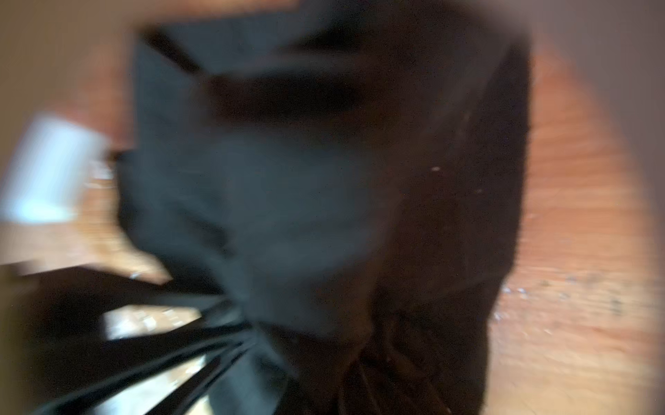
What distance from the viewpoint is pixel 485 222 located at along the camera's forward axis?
0.109 meters

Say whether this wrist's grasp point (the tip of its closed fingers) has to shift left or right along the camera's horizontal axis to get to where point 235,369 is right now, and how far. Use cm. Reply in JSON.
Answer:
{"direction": "left", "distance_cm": 3.4}

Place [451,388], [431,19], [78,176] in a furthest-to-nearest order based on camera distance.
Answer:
[78,176]
[431,19]
[451,388]

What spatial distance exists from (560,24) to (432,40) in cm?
5.1

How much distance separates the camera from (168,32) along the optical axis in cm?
13.3

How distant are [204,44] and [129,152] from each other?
85 millimetres

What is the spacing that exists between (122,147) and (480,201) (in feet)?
0.709

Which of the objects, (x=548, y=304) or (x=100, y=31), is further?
(x=100, y=31)

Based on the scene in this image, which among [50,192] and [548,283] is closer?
[548,283]

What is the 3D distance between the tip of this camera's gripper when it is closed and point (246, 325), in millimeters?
36

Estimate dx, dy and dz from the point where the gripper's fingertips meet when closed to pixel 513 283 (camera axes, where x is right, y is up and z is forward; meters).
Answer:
(0.091, 0.014, 0.019)

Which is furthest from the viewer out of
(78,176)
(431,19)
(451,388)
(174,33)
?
(78,176)

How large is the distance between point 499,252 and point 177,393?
0.135 meters

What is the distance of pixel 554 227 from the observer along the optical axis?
106 millimetres

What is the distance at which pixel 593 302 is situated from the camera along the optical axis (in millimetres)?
107

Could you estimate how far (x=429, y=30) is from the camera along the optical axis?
97 millimetres

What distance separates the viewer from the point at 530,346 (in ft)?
0.384

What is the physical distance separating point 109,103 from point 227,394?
18.0 centimetres

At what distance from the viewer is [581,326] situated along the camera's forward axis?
11.0cm

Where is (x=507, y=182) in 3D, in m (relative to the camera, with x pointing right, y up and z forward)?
(0.082, 0.009, 0.105)

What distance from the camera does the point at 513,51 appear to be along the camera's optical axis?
3.80 inches

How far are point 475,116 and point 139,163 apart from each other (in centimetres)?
19.3

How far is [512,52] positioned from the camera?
96mm

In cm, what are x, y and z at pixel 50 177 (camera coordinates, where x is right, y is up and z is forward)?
(-21.3, 1.8, 17.9)

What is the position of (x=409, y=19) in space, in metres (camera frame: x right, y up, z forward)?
(0.035, 0.072, 0.098)

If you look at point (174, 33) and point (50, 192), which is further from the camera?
point (50, 192)

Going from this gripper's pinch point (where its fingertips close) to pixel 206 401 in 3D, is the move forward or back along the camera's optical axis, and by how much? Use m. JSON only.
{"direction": "back", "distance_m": 0.030}
